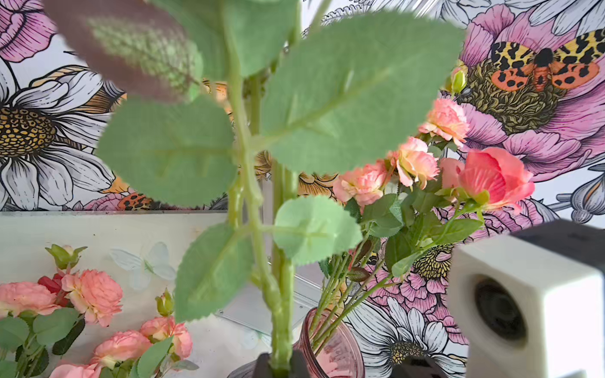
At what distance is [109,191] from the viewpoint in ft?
1.67

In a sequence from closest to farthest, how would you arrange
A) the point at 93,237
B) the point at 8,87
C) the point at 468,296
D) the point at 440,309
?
the point at 468,296 → the point at 8,87 → the point at 93,237 → the point at 440,309

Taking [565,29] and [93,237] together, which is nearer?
[93,237]

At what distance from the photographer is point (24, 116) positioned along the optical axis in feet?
1.14

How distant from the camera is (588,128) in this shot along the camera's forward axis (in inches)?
19.85

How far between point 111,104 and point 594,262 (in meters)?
0.50

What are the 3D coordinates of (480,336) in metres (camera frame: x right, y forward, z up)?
(0.063, 0.105, -0.050)

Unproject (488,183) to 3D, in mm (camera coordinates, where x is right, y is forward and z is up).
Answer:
(199, 326, 4)

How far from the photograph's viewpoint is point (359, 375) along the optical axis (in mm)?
349

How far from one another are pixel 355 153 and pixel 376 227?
28.2 centimetres

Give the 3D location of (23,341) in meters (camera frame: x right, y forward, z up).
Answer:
(-0.300, 0.283, -0.154)

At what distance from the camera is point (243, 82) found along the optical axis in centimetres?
7.5

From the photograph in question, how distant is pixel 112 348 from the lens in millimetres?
336

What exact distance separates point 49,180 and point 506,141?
0.78 meters

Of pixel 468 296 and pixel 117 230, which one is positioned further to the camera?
pixel 117 230

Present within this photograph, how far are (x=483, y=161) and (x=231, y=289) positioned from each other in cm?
33.1

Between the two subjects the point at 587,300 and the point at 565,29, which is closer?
the point at 587,300

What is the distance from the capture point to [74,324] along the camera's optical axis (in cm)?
32.6

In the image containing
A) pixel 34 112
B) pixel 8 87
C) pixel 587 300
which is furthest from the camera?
pixel 34 112

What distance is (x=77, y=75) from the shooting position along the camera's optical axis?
1.168ft

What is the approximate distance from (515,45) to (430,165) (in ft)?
1.31

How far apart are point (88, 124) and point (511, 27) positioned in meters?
0.73

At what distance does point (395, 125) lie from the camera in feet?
0.23
